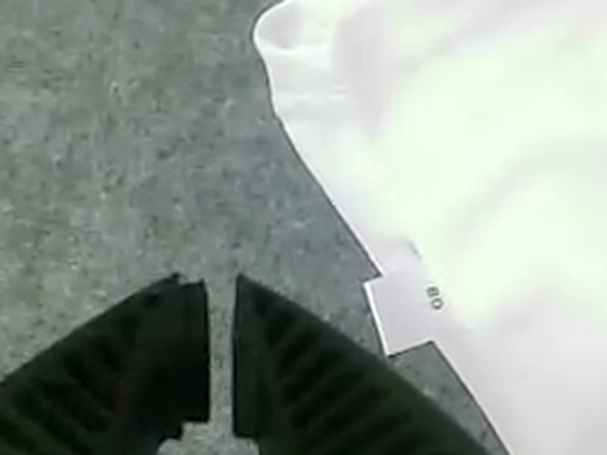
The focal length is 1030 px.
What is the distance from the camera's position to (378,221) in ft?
0.643

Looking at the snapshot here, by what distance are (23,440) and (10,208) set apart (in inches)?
4.45

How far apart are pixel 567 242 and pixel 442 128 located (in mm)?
31

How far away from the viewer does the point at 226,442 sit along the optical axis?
230 mm

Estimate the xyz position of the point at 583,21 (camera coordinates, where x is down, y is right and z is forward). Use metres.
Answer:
(-0.037, 0.050, 0.183)

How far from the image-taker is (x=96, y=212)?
0.208m

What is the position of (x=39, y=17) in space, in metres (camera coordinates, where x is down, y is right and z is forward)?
(-0.040, -0.051, 0.194)

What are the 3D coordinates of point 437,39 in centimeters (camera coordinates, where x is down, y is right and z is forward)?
(-3.3, 2.4, 18.3)

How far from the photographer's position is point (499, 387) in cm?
19.7

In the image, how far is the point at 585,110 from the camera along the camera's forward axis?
7.35 inches

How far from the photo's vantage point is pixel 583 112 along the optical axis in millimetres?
187

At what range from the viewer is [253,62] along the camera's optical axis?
198 mm

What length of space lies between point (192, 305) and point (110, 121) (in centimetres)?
7.9

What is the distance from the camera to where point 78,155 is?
0.204m

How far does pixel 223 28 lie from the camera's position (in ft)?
0.640

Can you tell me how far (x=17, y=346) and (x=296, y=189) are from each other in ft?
0.227

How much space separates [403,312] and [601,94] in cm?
5.3

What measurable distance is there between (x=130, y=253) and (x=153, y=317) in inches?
3.37
